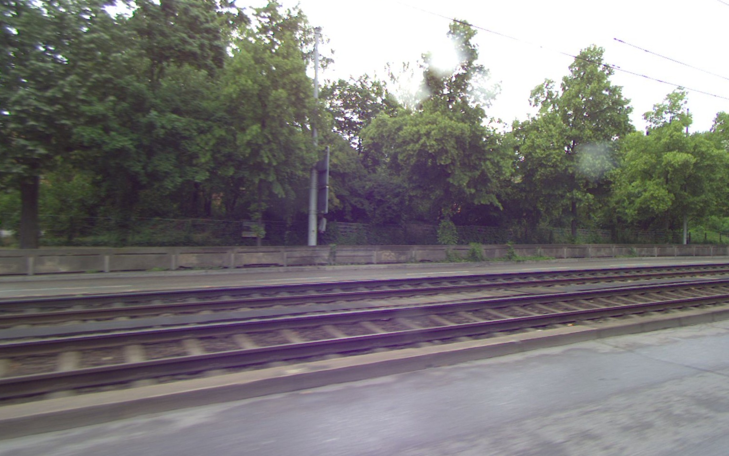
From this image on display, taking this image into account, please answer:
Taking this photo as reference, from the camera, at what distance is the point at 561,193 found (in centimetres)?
2959

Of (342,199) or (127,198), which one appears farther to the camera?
(342,199)

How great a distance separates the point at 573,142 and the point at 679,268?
1471 cm

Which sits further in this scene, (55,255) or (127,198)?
(127,198)

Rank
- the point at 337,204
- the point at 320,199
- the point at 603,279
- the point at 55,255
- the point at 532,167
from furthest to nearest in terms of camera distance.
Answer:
the point at 532,167
the point at 337,204
the point at 320,199
the point at 55,255
the point at 603,279

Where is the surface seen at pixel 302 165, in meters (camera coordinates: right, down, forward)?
(-3.20, -3.10, 24.27)

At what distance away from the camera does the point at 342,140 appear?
27.3 m

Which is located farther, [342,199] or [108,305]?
[342,199]

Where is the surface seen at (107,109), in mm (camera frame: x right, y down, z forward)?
(-8471, -3765, 15677)

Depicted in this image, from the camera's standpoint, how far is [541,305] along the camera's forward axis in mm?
8980

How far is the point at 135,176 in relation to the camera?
741 inches

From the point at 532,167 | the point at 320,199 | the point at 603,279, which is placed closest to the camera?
the point at 603,279

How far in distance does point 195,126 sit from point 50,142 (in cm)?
472

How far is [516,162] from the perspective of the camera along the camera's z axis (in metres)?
30.5

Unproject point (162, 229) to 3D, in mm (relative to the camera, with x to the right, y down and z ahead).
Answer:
(-10732, 83, 25249)

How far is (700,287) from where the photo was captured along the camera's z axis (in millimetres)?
11753

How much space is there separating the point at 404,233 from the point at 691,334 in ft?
73.9

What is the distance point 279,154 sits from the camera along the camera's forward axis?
19.5 m

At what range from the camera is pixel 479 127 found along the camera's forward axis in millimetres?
24077

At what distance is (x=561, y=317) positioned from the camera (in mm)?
7508

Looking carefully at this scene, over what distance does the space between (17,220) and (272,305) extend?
60.9ft

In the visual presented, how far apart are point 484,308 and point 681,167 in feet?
102

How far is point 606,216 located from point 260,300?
4439 centimetres
